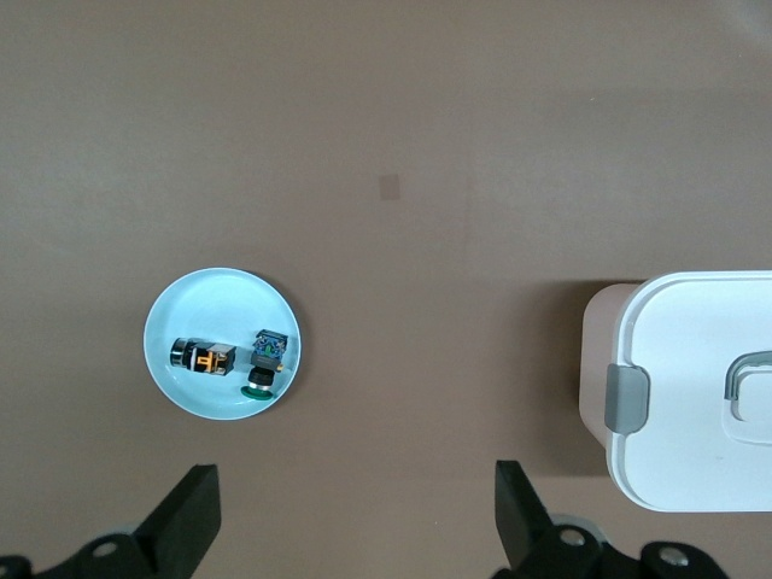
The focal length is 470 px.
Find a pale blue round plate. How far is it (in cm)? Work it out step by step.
Pixel: (218, 304)
Endpoints: (144, 343), (300, 343)
Apparent size = 300 − 144 = 156 px
True size ≈ 18.5 cm
Distance = focal length × true size ÷ apparent size = 470 × 18.5 ÷ 156 = 55.7 cm
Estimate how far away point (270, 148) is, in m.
0.548
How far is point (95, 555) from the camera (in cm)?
10.1
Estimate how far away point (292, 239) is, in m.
0.560
